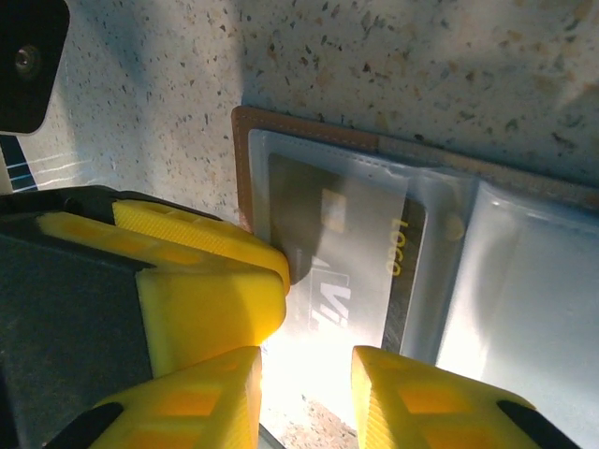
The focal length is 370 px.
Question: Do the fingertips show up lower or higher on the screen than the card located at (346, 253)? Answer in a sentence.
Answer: The fingertips are lower in the image.

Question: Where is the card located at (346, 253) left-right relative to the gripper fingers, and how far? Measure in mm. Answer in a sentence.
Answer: Lining my fingers up with the card located at (346, 253) takes a sideways move of 12mm right.

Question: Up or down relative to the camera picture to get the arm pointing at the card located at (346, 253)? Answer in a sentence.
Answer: As shown by the wrist cam, the gripper reaches the card located at (346, 253) in aim by moving up.

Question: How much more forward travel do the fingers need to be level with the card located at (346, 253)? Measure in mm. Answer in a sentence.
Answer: Counting only the direction the gripper points, the card located at (346, 253) is ahead of the jaw tips by 25mm.

